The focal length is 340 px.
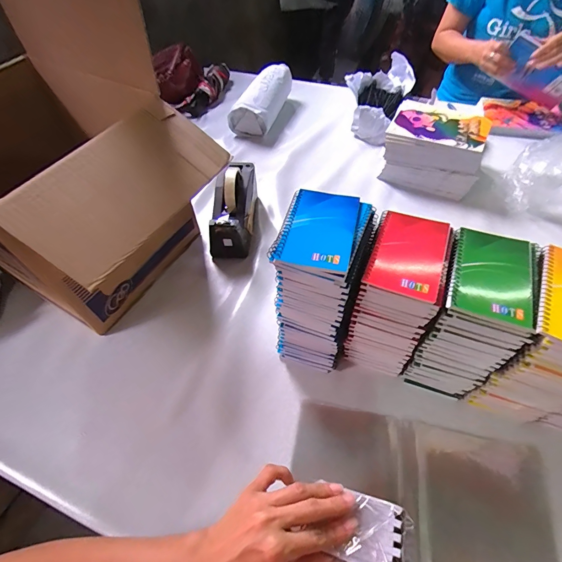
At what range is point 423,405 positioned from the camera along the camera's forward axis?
1.657 feet

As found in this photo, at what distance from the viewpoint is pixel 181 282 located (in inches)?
25.81

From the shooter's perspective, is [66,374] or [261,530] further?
[66,374]

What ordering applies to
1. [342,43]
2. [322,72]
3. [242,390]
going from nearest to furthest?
[242,390], [342,43], [322,72]

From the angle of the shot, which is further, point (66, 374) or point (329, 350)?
point (66, 374)

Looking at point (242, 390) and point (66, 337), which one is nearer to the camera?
point (242, 390)

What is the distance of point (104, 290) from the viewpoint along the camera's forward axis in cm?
53.7

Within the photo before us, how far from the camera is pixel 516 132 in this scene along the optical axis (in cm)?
86.3

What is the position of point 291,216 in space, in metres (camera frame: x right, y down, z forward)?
(0.013, -0.081, 0.419)

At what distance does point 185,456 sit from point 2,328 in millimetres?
417

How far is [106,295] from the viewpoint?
1.799 feet

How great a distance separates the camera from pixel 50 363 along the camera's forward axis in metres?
0.578

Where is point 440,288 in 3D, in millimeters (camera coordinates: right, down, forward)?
(179, 8, 377)

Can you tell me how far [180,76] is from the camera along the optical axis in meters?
0.979

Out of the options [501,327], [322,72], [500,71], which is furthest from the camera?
[322,72]

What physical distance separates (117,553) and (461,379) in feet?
1.467

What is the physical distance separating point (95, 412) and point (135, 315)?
0.169 m

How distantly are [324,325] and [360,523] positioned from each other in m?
0.218

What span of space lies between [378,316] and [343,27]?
4.668 ft

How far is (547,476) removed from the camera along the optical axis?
0.450 metres

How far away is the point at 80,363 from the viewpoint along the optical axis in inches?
22.58

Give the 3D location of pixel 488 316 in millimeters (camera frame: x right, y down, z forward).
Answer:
(222, 38, 360)

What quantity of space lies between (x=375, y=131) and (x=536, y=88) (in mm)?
432
